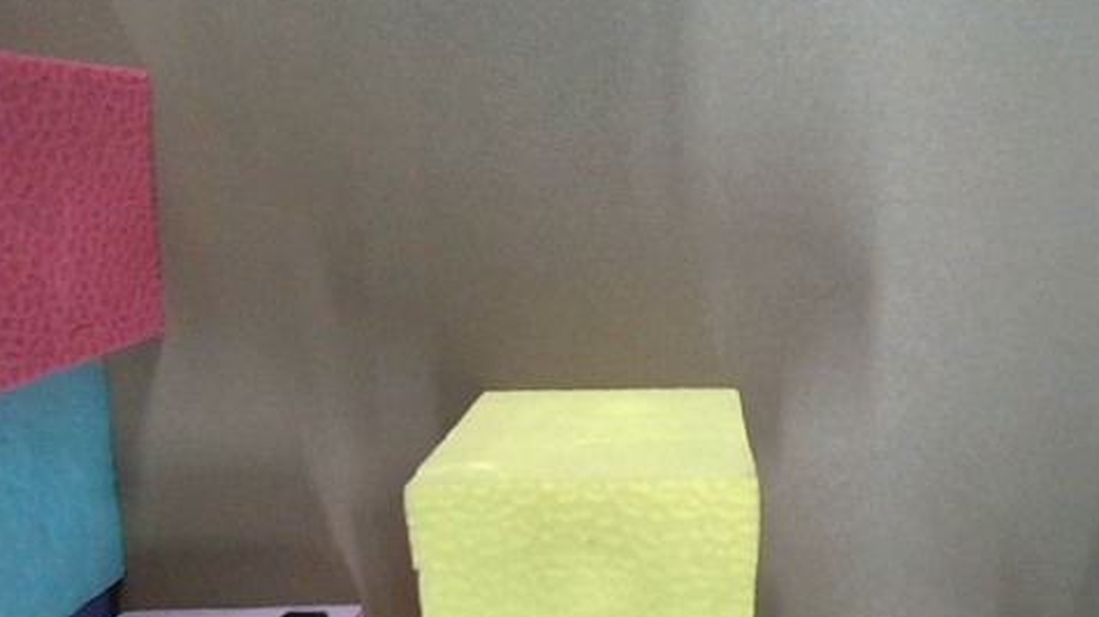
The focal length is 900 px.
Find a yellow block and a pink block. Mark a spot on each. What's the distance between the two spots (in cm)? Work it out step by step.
Yellow block: pixel (583, 520), depth ≈ 14.8 cm
Pink block: pixel (31, 212), depth ≈ 16.4 cm
Offset in the image plane ≈ 11.6 cm
Depth offset = 16.4 − 14.8 = 1.6 cm
Total distance = √(offset in the image plane² + depth offset²) = √(11.6² + 1.6²) = 11.7 cm
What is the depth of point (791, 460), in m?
0.210
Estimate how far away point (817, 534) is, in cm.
21.3
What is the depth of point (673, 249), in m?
0.202
